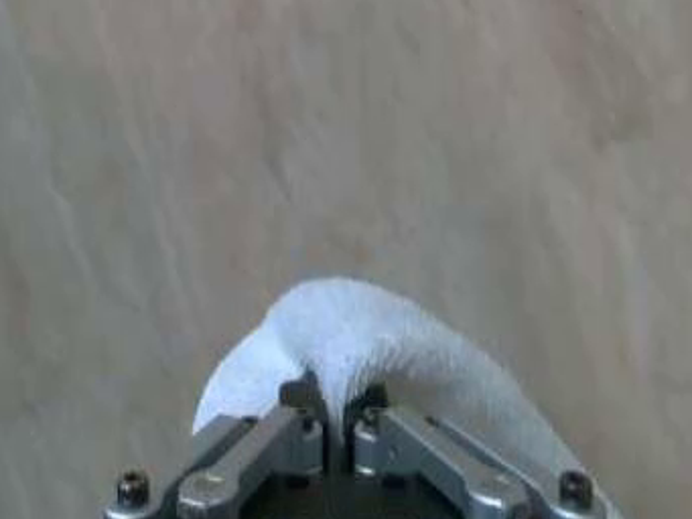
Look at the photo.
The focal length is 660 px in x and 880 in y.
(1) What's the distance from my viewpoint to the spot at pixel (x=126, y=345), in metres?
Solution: 0.337
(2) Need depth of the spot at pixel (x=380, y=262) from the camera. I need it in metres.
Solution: 0.334
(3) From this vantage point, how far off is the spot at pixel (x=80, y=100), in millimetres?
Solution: 312
